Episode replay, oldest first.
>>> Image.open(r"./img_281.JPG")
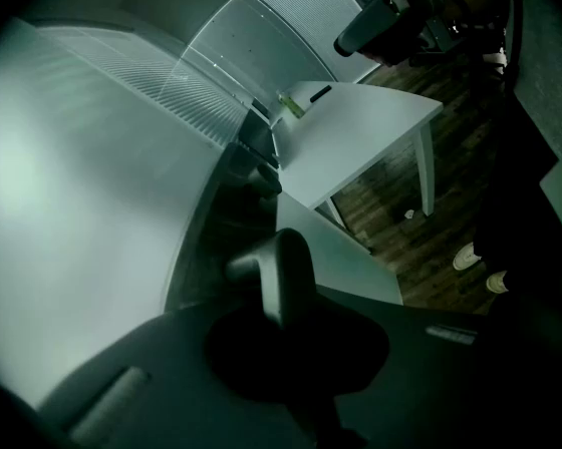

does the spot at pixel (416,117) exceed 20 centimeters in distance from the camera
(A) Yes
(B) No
(A)
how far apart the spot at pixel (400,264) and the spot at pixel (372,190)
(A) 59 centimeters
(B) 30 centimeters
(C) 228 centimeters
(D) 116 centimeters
(A)
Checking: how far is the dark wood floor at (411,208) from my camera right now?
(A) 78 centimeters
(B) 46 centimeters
(A)
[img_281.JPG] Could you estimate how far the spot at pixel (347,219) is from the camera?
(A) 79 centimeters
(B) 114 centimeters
(B)
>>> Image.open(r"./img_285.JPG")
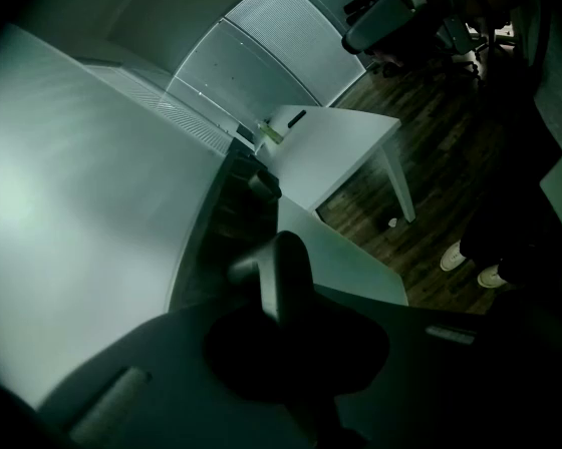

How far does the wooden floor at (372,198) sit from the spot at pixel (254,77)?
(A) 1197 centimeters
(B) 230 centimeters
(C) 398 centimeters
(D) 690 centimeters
(B)
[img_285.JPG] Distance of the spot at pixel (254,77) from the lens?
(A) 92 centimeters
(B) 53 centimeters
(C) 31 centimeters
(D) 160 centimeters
(D)
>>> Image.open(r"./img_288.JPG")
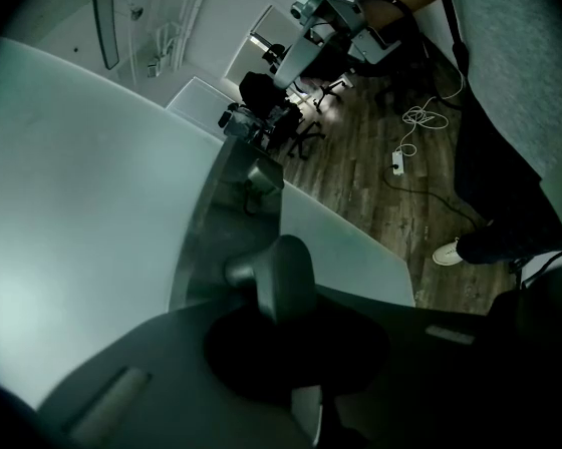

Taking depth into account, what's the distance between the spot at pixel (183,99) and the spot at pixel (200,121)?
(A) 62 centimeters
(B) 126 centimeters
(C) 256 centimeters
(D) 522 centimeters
(A)
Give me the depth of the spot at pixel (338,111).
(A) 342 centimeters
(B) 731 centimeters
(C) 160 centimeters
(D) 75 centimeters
(C)
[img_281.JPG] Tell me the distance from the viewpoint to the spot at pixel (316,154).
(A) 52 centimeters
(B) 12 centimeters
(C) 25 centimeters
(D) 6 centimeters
(A)
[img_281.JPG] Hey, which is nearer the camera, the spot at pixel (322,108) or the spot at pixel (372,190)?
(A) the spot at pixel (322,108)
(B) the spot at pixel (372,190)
(A)
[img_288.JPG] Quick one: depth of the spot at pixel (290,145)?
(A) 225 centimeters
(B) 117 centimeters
(A)
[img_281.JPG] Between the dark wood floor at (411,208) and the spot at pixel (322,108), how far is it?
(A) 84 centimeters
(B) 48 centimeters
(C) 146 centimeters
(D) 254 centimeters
(A)
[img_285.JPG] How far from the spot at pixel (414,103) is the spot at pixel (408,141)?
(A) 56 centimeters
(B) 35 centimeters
(A)
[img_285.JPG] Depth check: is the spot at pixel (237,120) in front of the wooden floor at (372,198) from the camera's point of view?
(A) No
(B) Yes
(A)
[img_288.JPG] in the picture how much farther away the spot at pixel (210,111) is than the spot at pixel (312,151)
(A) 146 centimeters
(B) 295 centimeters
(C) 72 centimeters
(C)
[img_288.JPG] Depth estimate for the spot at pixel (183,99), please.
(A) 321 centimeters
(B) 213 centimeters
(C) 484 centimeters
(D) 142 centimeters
(B)
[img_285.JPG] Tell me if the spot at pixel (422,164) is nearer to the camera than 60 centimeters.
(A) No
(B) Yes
(A)
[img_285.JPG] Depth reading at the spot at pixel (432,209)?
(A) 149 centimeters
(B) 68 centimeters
(B)
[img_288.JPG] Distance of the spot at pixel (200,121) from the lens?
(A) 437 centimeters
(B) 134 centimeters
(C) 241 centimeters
(C)
